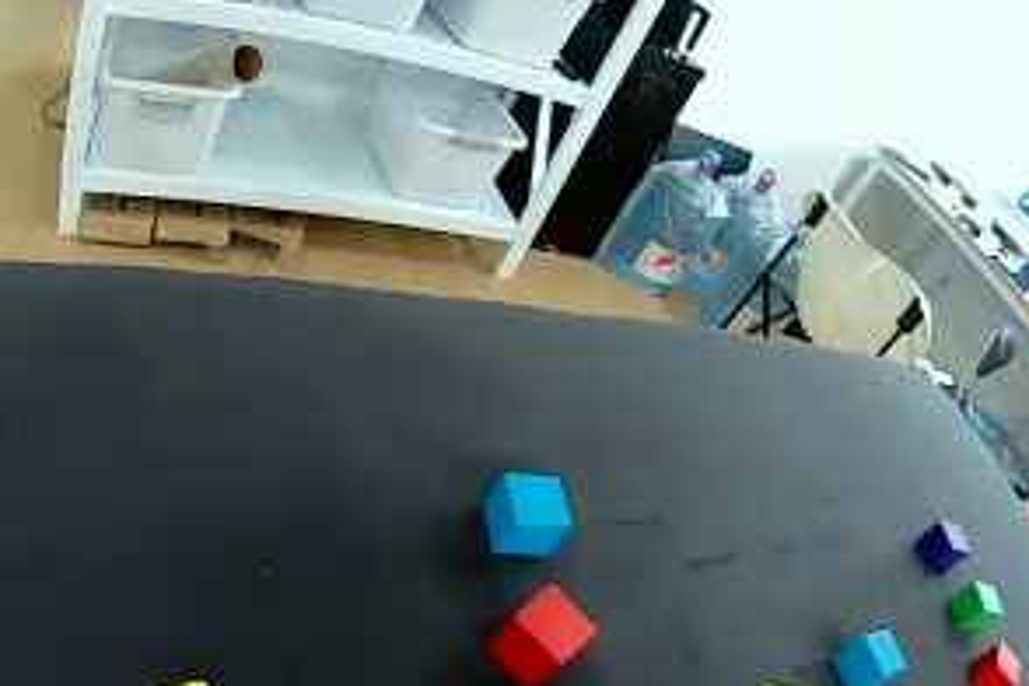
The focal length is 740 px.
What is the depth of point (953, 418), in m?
0.776
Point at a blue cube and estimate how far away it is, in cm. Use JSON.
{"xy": [530, 516], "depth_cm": 34.7}
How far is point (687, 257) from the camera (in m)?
2.106
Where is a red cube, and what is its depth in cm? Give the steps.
Position in the image: (544, 631)
Opposite edges: (509, 667), (577, 606)
Size in pixels = √((577 − 509)² + (667 − 606)²) = 91 px
Real size ≈ 4.0 cm
Depth = focal length × real size ÷ size in pixels = 740 × 4.0 ÷ 91 = 32.5 cm
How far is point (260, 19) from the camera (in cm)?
119.1
